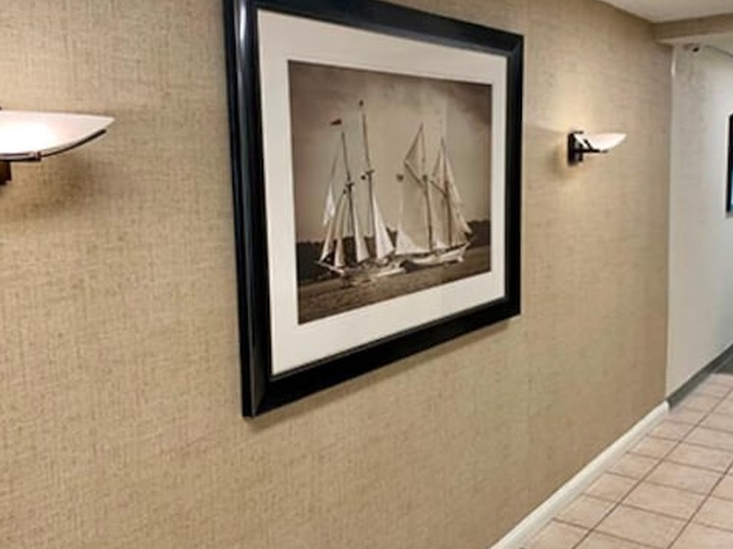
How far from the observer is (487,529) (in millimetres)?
2879

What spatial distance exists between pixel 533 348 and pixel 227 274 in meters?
1.68

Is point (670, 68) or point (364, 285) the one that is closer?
point (364, 285)

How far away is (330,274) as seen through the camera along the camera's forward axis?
6.72 feet

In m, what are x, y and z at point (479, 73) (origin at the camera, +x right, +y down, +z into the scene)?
(0.39, -0.69, 2.55)

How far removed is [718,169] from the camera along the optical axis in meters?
5.05

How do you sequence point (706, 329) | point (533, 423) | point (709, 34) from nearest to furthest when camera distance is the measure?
point (533, 423) → point (709, 34) → point (706, 329)

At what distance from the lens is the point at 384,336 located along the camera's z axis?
7.35 ft

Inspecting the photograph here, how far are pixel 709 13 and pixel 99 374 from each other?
3.39 m

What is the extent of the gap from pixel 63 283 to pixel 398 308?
107cm

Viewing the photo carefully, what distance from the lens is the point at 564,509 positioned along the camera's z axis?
340 cm

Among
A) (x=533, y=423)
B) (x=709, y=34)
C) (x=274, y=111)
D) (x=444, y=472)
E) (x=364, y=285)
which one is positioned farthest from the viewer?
(x=709, y=34)

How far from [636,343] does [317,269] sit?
2618mm

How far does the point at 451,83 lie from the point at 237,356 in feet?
3.87

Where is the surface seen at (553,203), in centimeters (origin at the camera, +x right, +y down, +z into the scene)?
(79, -30, 312)

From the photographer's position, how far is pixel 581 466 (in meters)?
3.58

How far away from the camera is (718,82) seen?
4972mm

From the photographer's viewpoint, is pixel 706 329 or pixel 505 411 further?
pixel 706 329

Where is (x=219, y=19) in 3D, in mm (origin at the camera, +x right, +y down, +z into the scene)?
(-333, -580, 1712)

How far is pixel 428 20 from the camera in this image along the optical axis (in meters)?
2.29

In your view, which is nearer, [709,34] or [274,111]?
[274,111]

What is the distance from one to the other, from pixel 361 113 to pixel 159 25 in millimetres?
666

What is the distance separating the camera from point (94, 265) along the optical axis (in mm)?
1517
